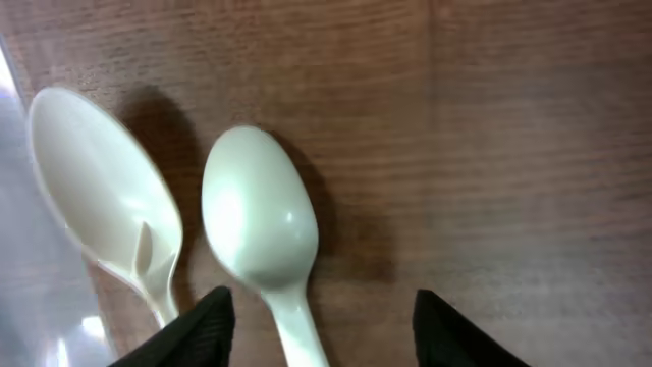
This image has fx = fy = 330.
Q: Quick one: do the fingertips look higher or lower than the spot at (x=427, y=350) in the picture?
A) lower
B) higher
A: B
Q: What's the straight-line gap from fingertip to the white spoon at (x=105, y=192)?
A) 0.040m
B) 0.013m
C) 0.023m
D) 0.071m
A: D
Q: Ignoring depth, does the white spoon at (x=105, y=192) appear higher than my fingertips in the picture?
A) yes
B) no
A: A
